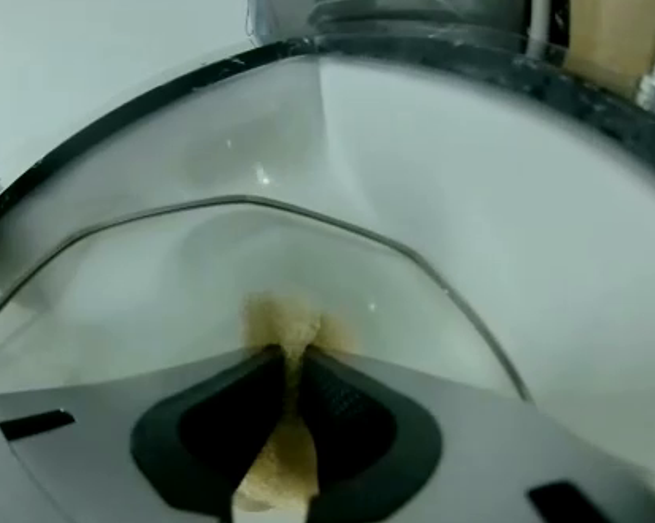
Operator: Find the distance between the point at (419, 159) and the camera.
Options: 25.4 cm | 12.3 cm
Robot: 12.3 cm
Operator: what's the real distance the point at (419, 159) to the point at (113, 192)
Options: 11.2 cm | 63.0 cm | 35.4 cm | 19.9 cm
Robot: 19.9 cm
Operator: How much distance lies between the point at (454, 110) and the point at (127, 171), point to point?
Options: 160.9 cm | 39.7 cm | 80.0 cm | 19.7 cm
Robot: 19.7 cm
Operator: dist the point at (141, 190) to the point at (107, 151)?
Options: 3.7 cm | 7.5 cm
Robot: 3.7 cm
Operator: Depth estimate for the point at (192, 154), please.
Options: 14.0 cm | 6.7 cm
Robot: 14.0 cm
